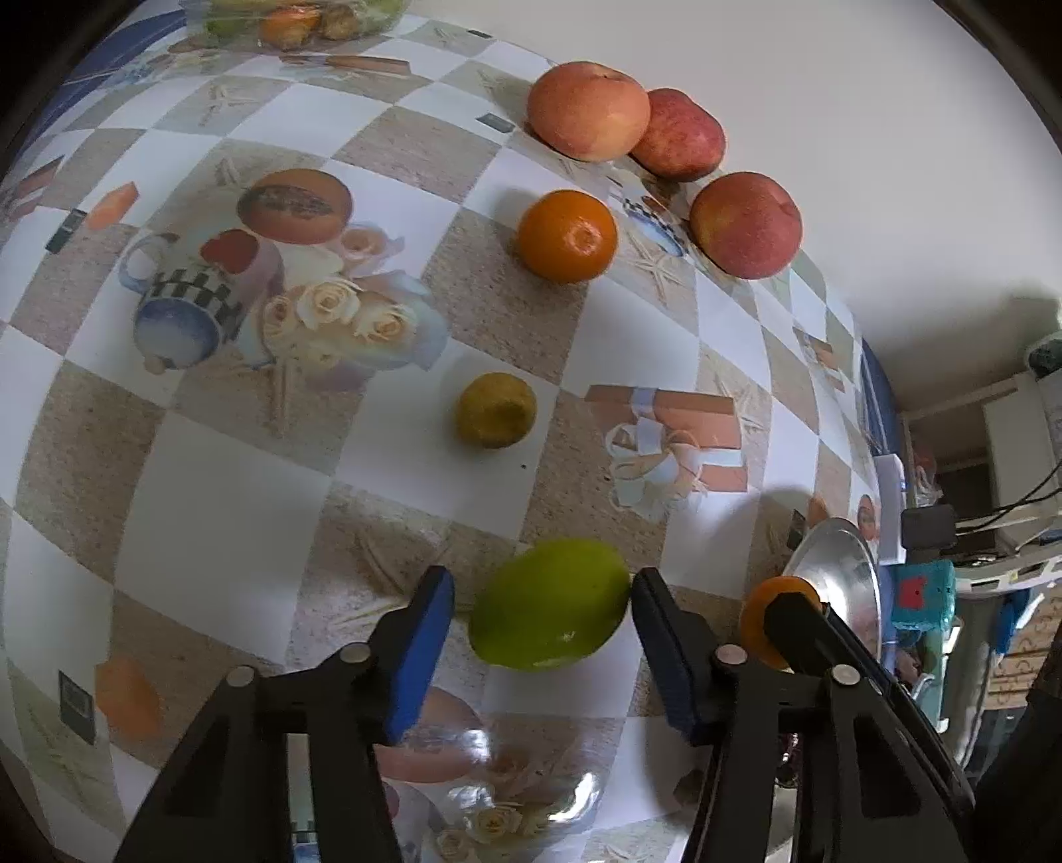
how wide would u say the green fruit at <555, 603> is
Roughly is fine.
about 44 millimetres
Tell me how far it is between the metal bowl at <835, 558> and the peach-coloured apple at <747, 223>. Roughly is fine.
about 229 millimetres
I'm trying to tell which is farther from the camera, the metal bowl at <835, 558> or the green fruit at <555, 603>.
the metal bowl
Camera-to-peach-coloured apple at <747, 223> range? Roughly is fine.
about 195 millimetres
